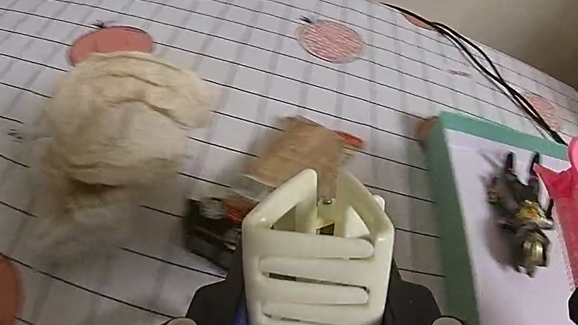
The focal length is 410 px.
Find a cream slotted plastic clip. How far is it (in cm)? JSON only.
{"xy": [317, 276], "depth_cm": 8.4}
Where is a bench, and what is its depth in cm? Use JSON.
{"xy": [150, 35], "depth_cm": 31.4}
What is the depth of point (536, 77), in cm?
47.0
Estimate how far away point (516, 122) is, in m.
0.39
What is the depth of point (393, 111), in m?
0.34
